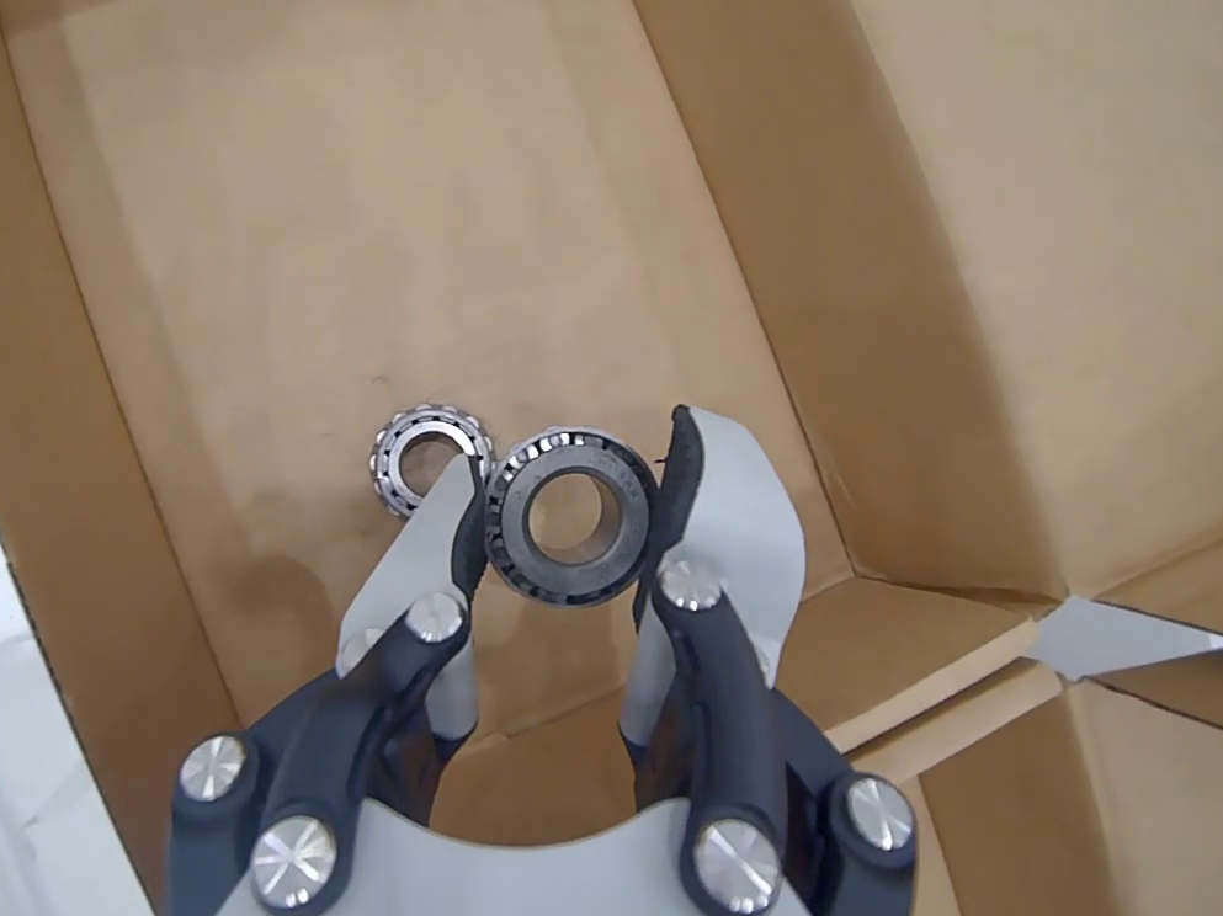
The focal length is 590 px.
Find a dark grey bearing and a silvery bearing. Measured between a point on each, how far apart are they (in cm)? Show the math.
Dark grey bearing: pixel (574, 578), depth ≈ 12.0 cm
Silvery bearing: pixel (389, 449), depth ≈ 16.8 cm
Offset across the image ≈ 5.7 cm
Depth offset = 16.8 - 12.0 = 4.8 cm
Total distance = √(offset across the image² + depth offset²) = √(5.7² + 4.8²) = 7.5 cm
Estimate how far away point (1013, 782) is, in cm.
15.0
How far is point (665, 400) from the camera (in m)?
0.188
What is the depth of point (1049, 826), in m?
0.142
